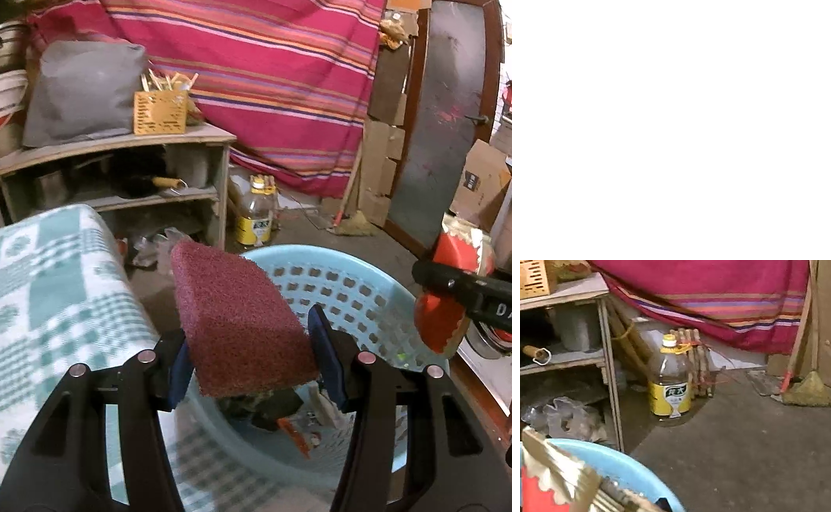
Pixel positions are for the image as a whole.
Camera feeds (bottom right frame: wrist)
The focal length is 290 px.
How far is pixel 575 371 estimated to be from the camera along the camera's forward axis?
1.04 metres

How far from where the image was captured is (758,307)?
4.044 ft

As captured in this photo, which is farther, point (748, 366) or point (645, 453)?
point (748, 366)

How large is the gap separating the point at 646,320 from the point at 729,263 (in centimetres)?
43.2

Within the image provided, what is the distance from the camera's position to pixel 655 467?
90.8cm

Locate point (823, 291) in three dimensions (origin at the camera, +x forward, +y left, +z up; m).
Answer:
(1.252, -0.768, 0.489)

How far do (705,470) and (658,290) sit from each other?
2.196 ft

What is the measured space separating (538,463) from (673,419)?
40.72 inches

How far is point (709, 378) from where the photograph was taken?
4.355ft

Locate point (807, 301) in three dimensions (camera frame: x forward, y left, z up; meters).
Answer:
(1.261, -0.665, 0.421)

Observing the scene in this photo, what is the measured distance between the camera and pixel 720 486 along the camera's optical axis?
855mm

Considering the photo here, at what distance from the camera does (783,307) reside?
1.28 meters

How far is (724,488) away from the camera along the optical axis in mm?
846

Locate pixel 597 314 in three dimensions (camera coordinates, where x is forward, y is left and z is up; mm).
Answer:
(735, 200, 196)

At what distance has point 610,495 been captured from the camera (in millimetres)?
67

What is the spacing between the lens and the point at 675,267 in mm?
1028

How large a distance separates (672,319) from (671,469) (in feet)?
1.97

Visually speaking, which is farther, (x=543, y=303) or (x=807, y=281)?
(x=807, y=281)

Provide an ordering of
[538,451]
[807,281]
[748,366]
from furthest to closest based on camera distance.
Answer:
[748,366]
[807,281]
[538,451]

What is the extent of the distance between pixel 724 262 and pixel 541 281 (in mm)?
736

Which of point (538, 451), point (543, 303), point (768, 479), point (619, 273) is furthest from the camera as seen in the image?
point (619, 273)

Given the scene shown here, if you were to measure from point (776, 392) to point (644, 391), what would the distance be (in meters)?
0.64

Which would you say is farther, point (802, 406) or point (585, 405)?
point (802, 406)
